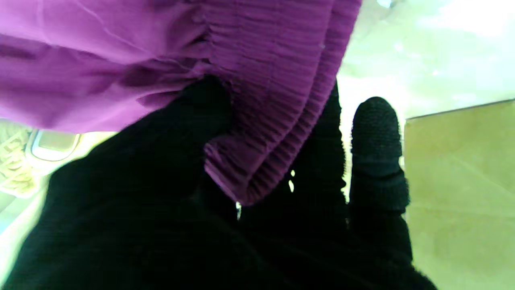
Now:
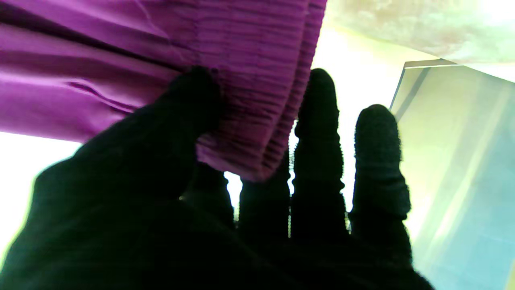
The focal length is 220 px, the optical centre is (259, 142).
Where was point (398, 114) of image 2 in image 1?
hidden
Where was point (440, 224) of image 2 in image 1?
out of view
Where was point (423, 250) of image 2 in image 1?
out of view
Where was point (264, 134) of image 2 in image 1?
moved
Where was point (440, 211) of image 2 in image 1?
out of view
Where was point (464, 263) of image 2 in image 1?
out of view
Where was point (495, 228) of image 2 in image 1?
out of view
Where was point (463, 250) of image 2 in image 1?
out of view
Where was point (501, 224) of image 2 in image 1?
out of view
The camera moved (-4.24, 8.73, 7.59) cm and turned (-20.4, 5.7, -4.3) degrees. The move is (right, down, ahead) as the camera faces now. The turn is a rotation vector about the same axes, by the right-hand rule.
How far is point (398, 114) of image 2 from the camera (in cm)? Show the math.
In image 1: hidden, so can't triangulate
Depth by eye ≈ 34.9 cm
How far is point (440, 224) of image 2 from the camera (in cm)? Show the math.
In image 1: out of view, so can't triangulate
Depth by eye ≈ 36.6 cm
